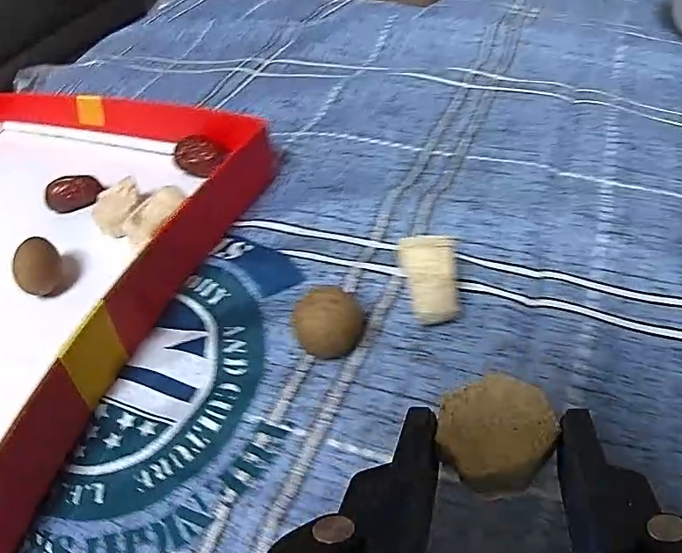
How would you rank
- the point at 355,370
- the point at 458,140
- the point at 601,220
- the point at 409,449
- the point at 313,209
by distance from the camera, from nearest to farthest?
the point at 409,449, the point at 355,370, the point at 601,220, the point at 313,209, the point at 458,140

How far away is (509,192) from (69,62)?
44.97 inches

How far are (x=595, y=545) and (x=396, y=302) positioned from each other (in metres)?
0.128

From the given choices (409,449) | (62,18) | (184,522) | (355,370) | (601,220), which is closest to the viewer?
(409,449)

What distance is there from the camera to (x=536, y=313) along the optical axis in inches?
7.01

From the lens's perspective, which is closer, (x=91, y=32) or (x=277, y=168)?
(x=277, y=168)

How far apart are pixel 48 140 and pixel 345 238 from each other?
0.234 m

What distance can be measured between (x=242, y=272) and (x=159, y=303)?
0.036 meters

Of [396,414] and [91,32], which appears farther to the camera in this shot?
[91,32]

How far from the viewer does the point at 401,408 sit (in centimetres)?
16.2

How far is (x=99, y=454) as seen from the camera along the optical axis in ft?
0.549

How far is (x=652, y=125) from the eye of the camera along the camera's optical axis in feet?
0.819

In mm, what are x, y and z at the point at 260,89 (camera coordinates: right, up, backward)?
(-55, 115, -325)

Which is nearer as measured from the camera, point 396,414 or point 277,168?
point 396,414

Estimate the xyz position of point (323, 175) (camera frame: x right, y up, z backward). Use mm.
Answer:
(-9, 47, -252)

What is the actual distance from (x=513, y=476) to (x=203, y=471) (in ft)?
0.323

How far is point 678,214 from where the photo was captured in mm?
200

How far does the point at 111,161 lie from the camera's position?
0.927 ft

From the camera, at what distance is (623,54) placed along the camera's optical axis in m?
0.313

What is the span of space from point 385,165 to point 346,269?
0.069 meters

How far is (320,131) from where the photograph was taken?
0.279m

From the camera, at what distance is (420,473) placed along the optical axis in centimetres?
9.4

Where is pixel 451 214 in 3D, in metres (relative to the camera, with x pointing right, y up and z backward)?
(0.045, 0.026, -0.219)
